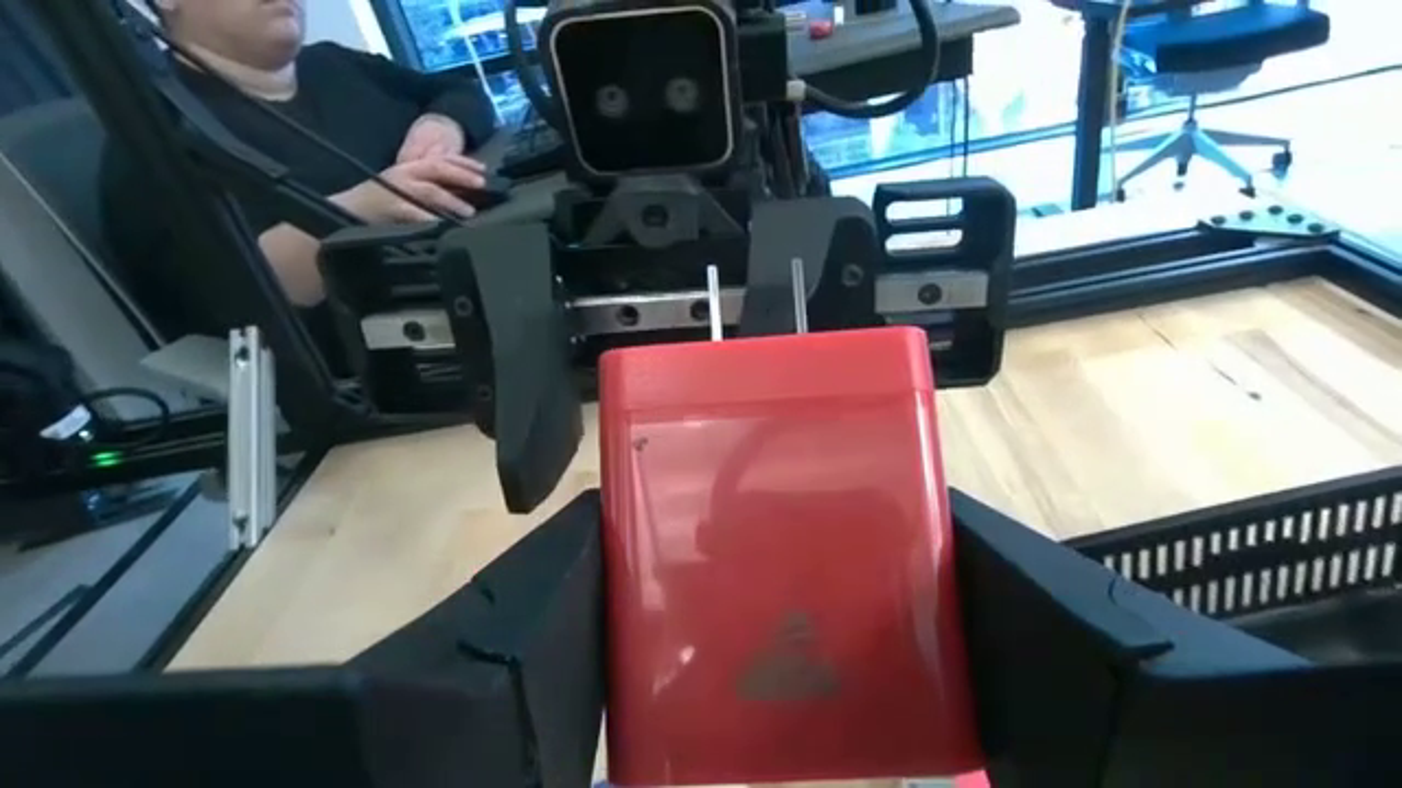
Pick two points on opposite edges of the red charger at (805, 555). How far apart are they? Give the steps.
True span ≈ 4.3 cm
Endpoints: (606, 563), (952, 550)
Span in the image = √((952 − 606)² + (563 − 550)²) = 346 px
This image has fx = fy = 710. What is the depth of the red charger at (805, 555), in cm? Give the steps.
Depth = focal length × true span / span in the image = 710 × 4.3 / 346 = 8.8 cm
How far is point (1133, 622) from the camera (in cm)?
6.5
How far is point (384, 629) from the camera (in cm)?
37.5
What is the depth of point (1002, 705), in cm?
8.2
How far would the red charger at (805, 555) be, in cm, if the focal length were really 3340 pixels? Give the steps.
Depth = focal length × true span / span in the image = 3340 × 4.3 / 346 = 41.5 cm
